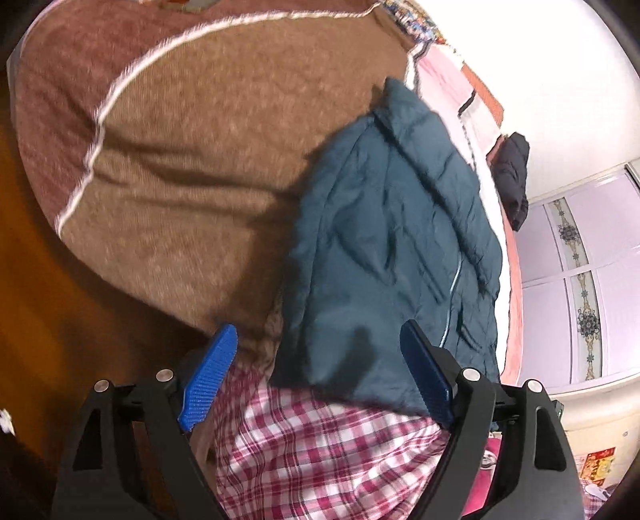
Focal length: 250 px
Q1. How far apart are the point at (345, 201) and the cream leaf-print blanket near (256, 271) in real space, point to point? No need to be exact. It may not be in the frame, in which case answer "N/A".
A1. N/A

Q2. Where in the image do you see a brown blanket, and how far from the camera (in inches)? It may not be in the frame, in which case answer "N/A".
A2. (220, 140), 7 inches

Q3. nearer the camera? the point at (482, 105) or the point at (476, 388)
A3. the point at (476, 388)

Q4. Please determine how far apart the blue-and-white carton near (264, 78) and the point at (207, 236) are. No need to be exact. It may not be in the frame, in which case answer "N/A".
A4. N/A

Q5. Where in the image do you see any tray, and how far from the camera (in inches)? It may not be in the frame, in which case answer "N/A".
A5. N/A

Q6. Give the depth of the point at (463, 121) relative to the camera. No need to be exact.
A6. roughly 38 inches

Q7. Of the point at (493, 119) and the jacket near (388, 248), which is a longer way from the camera? It may not be in the frame, in which case answer "N/A".
A7. the point at (493, 119)

